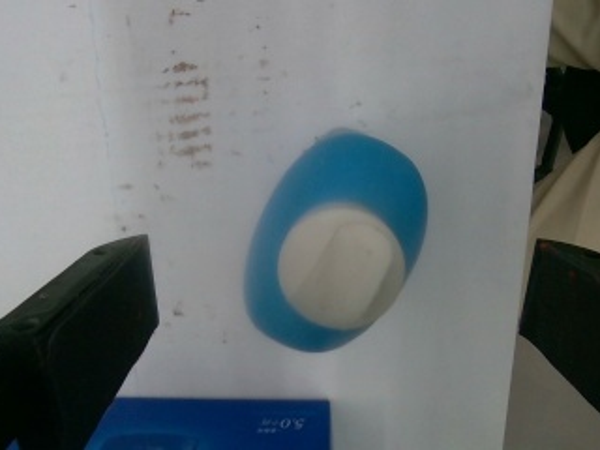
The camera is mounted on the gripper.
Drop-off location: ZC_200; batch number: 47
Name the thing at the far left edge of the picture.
It is a dark gripper jaw.
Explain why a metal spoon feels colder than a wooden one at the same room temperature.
Metal conducts heat away from your hand faster than wood does.
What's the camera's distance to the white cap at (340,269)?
about 97 mm
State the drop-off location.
ZC_200
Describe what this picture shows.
Two dark gripper jaws frame a marked white surface holding a blue object with a rounded white top, with part of a flat blue item below and beige fabric off to the right.
